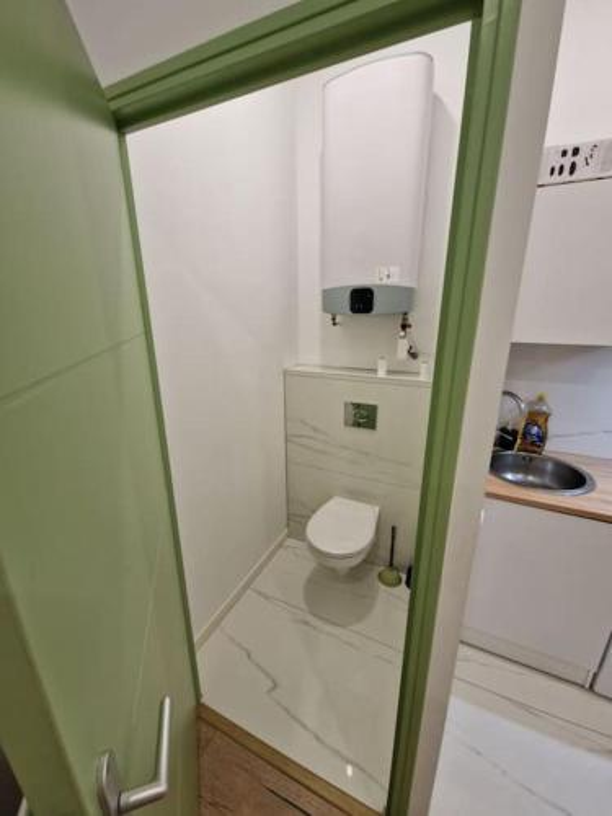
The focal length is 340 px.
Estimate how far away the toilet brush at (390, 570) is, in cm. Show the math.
Edge pixels: (391, 525), (391, 588)
Physical size across the line of sight ≈ 35.5 cm
Size in the image = 588 - 525 = 63 px
Distance from the camera = focal length · physical size / size in the image = 340 · 35.5 / 63 = 191.6 cm
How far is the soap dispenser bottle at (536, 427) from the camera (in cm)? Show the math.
Edge pixels: (542, 393), (530, 453)
Physical size across the line of sight ≈ 29.8 cm
Size in the image = √((542 - 530)² + (453 - 393)²) = 61 px
Distance from the camera = focal length · physical size / size in the image = 340 · 29.8 / 61 = 166.1 cm
